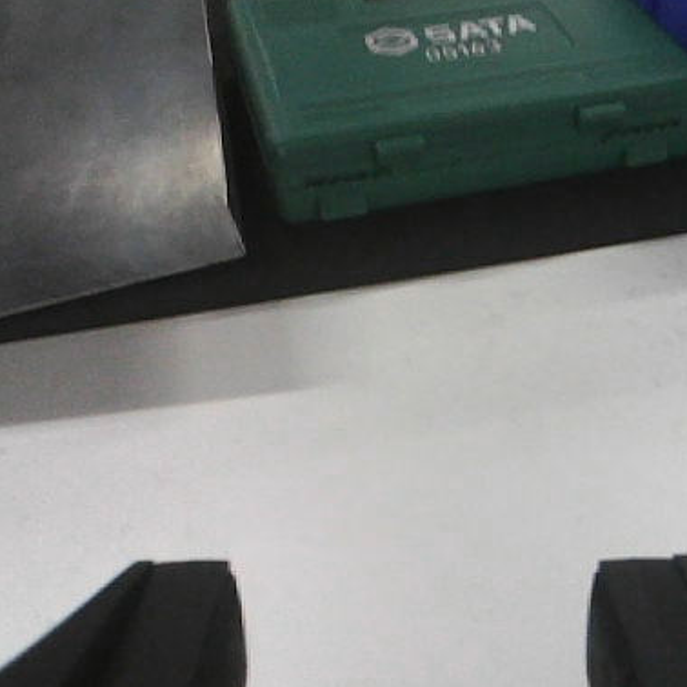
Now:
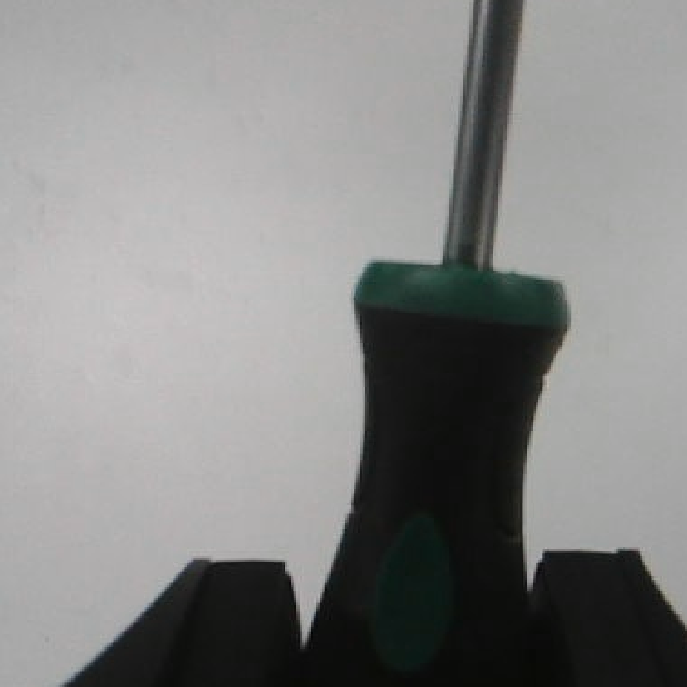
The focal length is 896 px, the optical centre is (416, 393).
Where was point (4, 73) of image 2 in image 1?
[36, 536]
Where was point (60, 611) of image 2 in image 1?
out of view
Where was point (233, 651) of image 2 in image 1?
on the gripper
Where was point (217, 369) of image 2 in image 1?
out of view
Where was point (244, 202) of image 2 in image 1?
hidden
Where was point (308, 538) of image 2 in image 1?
out of view
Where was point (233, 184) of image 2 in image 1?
hidden
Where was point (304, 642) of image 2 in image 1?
on the gripper
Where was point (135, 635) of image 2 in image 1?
on the gripper
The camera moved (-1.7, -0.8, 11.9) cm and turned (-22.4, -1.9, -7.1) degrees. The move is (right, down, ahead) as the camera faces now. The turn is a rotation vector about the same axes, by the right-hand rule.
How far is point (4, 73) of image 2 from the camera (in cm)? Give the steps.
Match in image 1: (36, 536)
Lens distortion: small
Corrected for the turn = (36, 536) rotated by (22.4, 1.9, 7.1) degrees = (69, 134)
Disparity in x = 69 - 4 = 65 px
Pixels from centre = 69 - 416 = -347 px
Depth = (focal length × move right - pixels from centre × move ahead) / disparity = (896 × (-1.7) - (-347) × 11.9) / 65 = (-1523.2 - (-4129.3)) / 65 = 2606.1 / 65 = 40.1 cm
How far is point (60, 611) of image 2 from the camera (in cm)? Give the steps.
Match in image 1: out of view, so can't triangulate
Estimated depth ≈ 32.0 cm
